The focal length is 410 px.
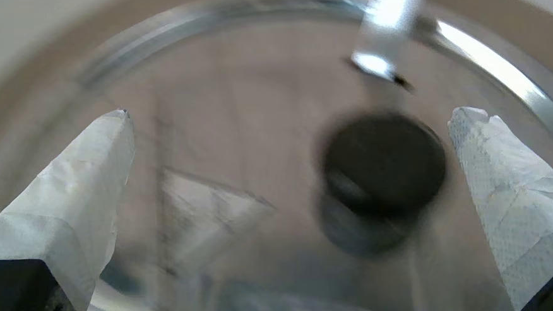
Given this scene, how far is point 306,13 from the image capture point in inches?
8.67

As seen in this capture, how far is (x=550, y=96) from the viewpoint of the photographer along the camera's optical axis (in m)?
0.18

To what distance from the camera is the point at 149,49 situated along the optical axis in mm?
208

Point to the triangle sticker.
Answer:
[206,203]

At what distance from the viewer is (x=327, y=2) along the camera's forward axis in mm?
220

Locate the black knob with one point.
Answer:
(382, 171)

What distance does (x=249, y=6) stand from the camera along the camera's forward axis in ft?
0.72

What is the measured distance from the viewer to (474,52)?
196 mm

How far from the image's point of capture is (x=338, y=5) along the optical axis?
219mm

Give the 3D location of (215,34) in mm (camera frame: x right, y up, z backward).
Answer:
(-33, 65, -217)

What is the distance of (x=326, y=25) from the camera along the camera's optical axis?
0.21 metres
